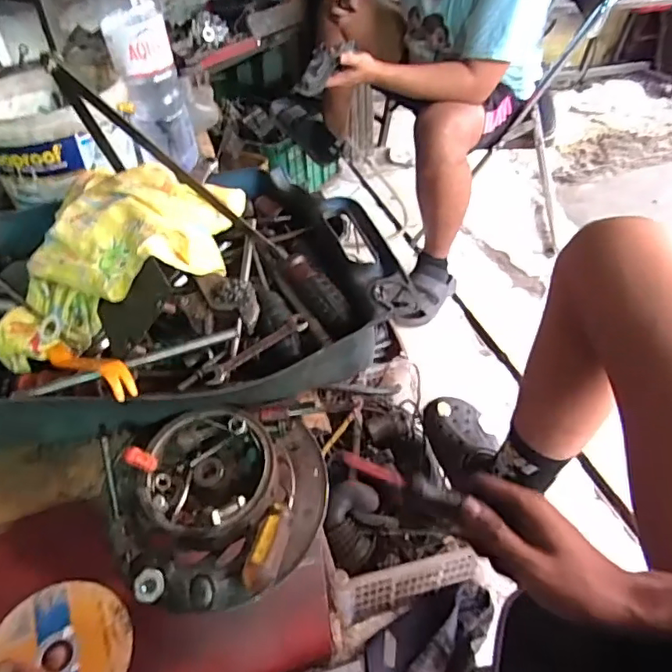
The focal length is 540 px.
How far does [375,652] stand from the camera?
947 millimetres

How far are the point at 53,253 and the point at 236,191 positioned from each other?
23.7 cm

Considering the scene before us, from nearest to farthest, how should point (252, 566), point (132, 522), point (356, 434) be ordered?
1. point (252, 566)
2. point (132, 522)
3. point (356, 434)

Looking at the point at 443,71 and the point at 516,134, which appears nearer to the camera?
the point at 443,71

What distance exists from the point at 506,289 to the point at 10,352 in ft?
5.014

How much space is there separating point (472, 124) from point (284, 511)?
1145mm

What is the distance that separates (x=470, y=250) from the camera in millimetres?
1869

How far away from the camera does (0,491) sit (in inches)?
18.30

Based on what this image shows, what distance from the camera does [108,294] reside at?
0.486 meters

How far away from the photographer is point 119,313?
0.483 meters

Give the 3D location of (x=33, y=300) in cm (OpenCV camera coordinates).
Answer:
(-31.2, -3.7, 53.1)

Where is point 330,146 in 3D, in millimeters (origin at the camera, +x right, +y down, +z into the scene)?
(-19, -636, 1735)

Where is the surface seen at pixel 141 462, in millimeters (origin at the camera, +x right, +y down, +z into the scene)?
(-148, 93, 410)

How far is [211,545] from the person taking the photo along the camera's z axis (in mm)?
407

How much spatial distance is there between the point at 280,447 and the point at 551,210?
6.292ft

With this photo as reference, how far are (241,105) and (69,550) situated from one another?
1.963 metres

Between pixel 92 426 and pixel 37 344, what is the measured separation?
0.112m

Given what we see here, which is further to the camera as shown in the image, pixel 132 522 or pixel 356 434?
pixel 356 434

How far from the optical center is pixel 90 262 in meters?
0.498

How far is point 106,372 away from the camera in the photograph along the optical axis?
43.8 centimetres

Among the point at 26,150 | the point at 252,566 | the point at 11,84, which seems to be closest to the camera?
the point at 252,566

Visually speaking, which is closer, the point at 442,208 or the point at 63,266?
the point at 63,266

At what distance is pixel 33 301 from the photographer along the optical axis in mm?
531
